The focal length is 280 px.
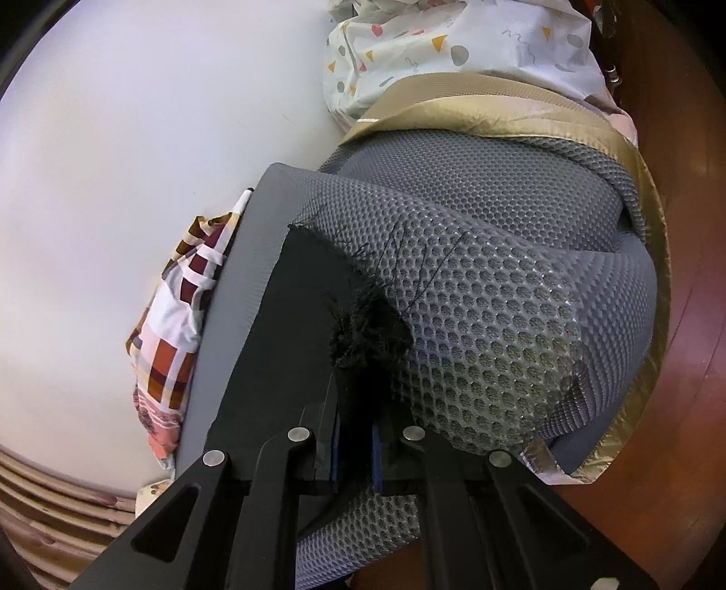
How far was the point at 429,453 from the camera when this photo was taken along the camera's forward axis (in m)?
0.069

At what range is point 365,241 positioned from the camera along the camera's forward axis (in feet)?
0.526

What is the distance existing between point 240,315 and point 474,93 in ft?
1.194

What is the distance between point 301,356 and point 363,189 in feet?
0.389

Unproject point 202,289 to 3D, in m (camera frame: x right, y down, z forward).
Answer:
(-0.313, -0.036, 0.507)

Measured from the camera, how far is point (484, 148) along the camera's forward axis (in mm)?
192

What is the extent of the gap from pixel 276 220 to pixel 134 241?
50.9 cm

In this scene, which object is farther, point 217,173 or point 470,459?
point 217,173

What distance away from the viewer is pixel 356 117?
473 millimetres

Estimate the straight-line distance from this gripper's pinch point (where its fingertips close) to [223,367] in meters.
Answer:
0.285

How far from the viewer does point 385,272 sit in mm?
141

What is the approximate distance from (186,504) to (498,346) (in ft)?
0.349

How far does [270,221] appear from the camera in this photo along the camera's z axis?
0.326 metres

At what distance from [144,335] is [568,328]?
0.745 metres

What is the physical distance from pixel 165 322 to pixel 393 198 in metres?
0.576

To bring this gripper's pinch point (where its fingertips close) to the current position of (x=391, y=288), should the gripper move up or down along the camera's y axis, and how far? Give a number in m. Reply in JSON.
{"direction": "up", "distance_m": 0.046}

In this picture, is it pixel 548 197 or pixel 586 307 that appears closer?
pixel 586 307

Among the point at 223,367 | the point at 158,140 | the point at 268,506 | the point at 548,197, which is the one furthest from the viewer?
the point at 158,140

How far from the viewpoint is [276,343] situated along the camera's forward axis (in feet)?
0.641

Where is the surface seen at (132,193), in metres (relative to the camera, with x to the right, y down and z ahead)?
(-0.530, -0.270, 0.462)

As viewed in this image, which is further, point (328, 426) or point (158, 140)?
point (158, 140)

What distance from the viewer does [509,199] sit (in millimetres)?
167

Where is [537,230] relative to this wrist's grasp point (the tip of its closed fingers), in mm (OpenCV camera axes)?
(114, -85, 18)

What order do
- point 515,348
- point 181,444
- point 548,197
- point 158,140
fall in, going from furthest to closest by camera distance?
1. point 181,444
2. point 158,140
3. point 548,197
4. point 515,348

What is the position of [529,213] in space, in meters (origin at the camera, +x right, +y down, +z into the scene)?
(0.115, -0.062, 0.154)

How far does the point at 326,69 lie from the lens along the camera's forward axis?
17.86 inches

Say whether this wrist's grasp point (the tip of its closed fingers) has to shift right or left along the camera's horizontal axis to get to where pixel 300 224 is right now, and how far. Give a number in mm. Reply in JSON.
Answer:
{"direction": "left", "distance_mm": 48}
